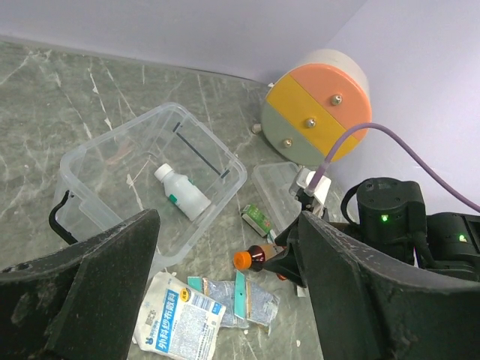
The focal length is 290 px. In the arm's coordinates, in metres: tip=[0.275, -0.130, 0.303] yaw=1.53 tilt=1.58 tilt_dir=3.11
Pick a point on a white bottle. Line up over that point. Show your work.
White bottle: at (182, 193)
Going straight down, the gripper lands at: (101, 336)
Offset right in the image ≈ 0.053 m
Offset up in the image ≈ 0.209 m
Image right, in the arm's axes = (cos(yaw), sin(yaw)) = (cos(1.53), sin(1.53)) = (0.041, 0.999)
Image up, in the arm's axes = (-sin(yaw), cos(yaw)) = (-0.999, 0.041)
Move = offset right × image right + offset up × image up = 0.053 × (0.041, 0.999) + 0.209 × (-0.999, 0.041) = (-0.207, 0.062) m
New position = tip + move = (0.275, -0.130) + (-0.207, 0.062) = (0.068, -0.068) m
Distance to move = √((-0.207)² + 0.062²) = 0.216 m
Lined up already (within 0.02 m)? 0.216 ≥ 0.02, so no
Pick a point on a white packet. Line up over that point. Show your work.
White packet: at (178, 320)
Going straight down, the gripper lands at: (101, 336)
Offset right in the image ≈ 0.086 m
Offset up in the image ≈ 0.029 m
Image right, in the arm's axes = (cos(yaw), sin(yaw)) = (cos(1.53), sin(1.53)) = (0.041, 0.999)
Image up, in the arm's axes = (-sin(yaw), cos(yaw)) = (-0.999, 0.041)
Move = offset right × image right + offset up × image up = 0.086 × (0.041, 0.999) + 0.029 × (-0.999, 0.041) = (-0.025, 0.087) m
New position = tip + move = (0.275, -0.130) + (-0.025, 0.087) = (0.250, -0.043) m
Distance to move = √((-0.025)² + 0.087²) = 0.091 m
Lined up already (within 0.02 m)? 0.091 ≥ 0.02, so no
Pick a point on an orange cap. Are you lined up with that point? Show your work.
Orange cap: at (242, 258)
Going straight down, the gripper lands at: (101, 336)
Offset right in the image ≈ 0.175 m
Offset up in the image ≈ 0.135 m
Image right, in the arm's axes = (cos(yaw), sin(yaw)) = (cos(1.53), sin(1.53)) = (0.041, 0.999)
Image up, in the arm's axes = (-sin(yaw), cos(yaw)) = (-0.999, 0.041)
Move = offset right × image right + offset up × image up = 0.175 × (0.041, 0.999) + 0.135 × (-0.999, 0.041) = (-0.128, 0.180) m
New position = tip + move = (0.275, -0.130) + (-0.128, 0.180) = (0.147, 0.050) m
Distance to move = √((-0.128)² + 0.180²) = 0.221 m
Lined up (within 0.02 m)? 0.221 ≥ 0.02, so no
